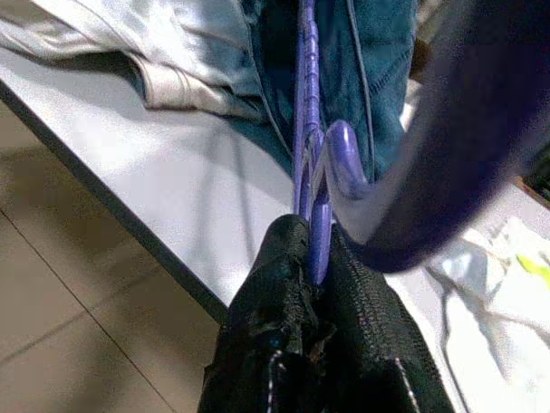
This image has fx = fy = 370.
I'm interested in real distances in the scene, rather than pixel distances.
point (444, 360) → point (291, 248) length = 22.9 centimeters
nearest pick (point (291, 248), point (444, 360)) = Point (291, 248)
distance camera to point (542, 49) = 5.1 centimeters
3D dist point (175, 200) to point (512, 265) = 25.5 centimeters
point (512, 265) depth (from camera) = 27.7 centimeters
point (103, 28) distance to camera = 26.6 centimeters
